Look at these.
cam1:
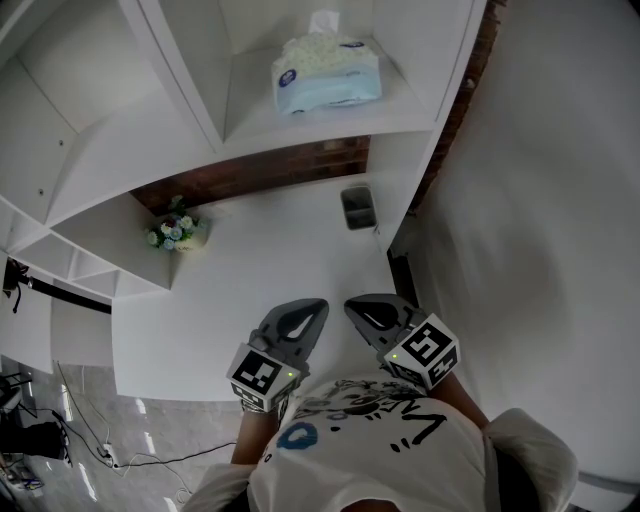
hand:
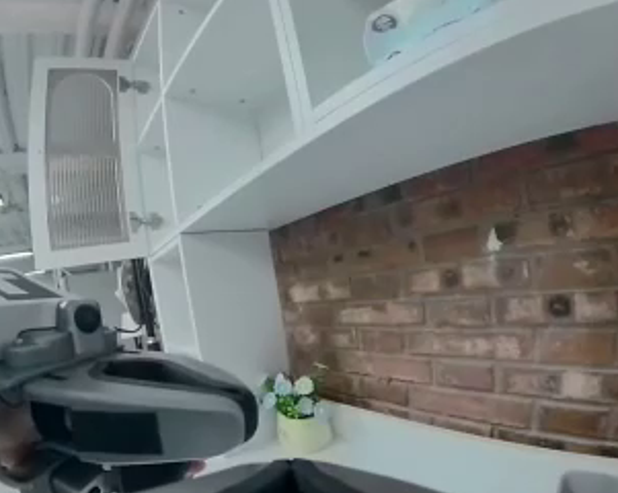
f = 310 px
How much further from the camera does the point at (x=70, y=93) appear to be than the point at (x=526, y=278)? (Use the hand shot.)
Around 33.9 cm.
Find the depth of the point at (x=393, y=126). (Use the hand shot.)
Around 31.0 cm.
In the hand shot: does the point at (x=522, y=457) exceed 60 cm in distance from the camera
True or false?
False.
